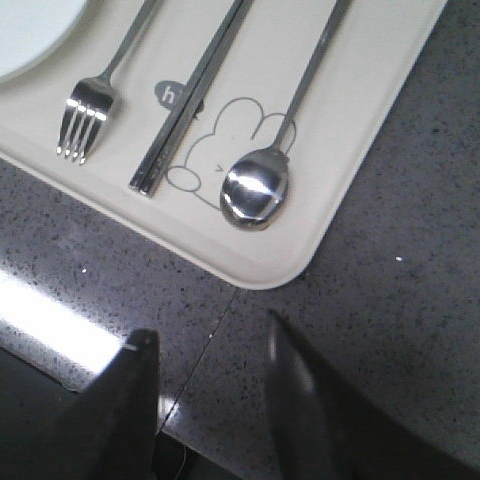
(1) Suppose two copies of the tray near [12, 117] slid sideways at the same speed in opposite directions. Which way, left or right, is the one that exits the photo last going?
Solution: right
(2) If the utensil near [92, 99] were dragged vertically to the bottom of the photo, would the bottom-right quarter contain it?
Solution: no
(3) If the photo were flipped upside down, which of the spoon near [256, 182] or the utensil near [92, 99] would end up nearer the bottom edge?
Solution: the utensil
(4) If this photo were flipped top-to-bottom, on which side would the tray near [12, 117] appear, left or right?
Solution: left
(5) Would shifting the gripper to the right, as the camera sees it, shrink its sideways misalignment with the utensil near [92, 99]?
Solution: no
